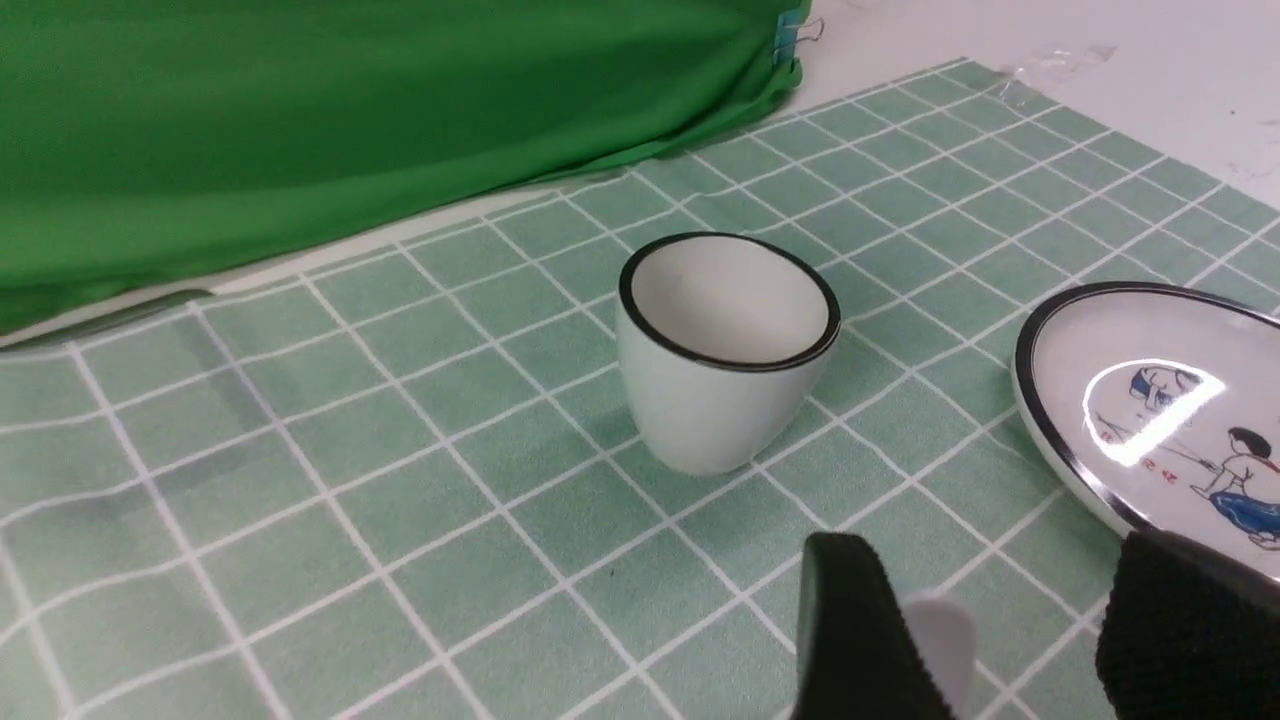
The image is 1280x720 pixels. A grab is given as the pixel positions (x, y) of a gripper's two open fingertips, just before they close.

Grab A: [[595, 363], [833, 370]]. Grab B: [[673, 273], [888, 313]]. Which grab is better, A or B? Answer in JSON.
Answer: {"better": "A", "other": "slips"}

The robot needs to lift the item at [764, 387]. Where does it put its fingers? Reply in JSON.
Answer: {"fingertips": [[596, 330], [829, 391]]}

